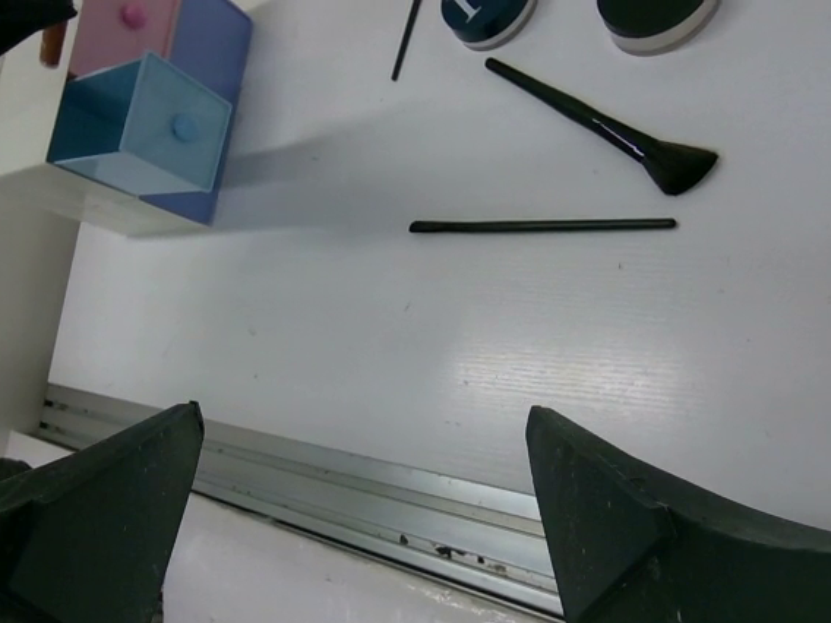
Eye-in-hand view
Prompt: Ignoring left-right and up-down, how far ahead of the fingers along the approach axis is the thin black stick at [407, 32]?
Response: 15.8 in

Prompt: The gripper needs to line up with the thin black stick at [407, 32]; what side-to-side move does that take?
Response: right: 0.9 in

